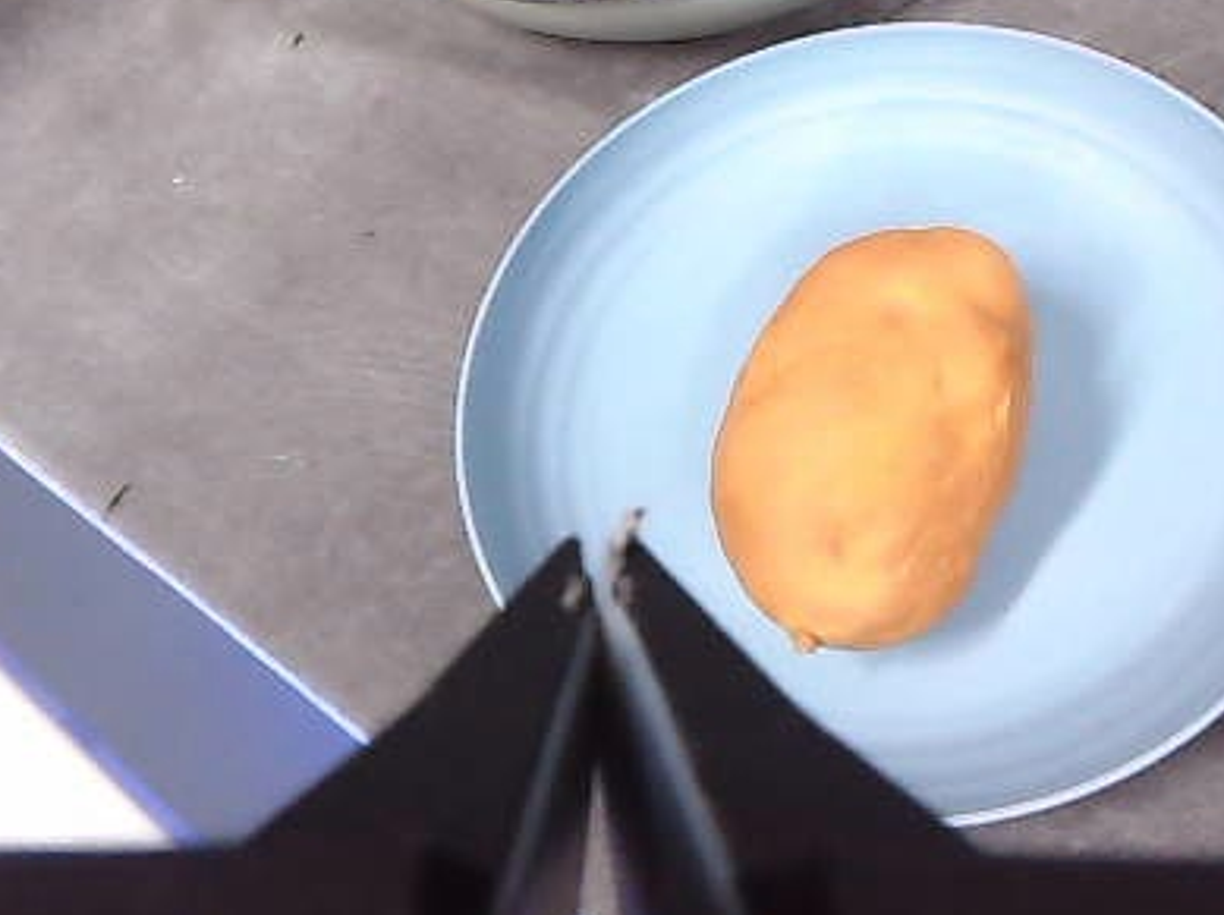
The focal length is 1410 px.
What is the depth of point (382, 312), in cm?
39.8
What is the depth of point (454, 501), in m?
0.362
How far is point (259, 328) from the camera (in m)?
0.408
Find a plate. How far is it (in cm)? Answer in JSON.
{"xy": [1165, 542], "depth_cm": 30.5}
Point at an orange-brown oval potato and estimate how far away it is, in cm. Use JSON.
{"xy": [879, 400], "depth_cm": 28.0}
